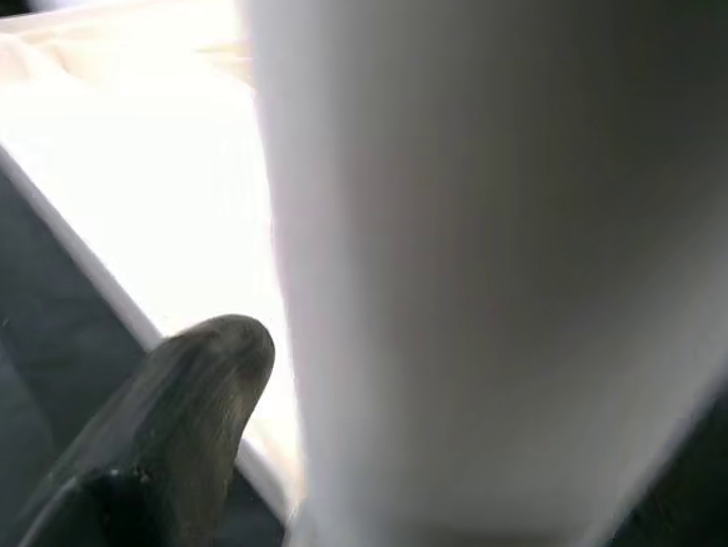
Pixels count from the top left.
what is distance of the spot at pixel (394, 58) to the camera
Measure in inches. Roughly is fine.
2in

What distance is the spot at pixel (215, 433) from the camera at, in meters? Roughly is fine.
0.07m

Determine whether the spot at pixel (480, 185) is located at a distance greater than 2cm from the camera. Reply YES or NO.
YES

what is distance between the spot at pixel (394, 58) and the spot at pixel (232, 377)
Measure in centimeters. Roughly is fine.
5cm

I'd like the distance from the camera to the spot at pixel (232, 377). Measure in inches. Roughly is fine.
3in

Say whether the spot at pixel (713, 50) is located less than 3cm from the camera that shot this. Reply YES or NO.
NO

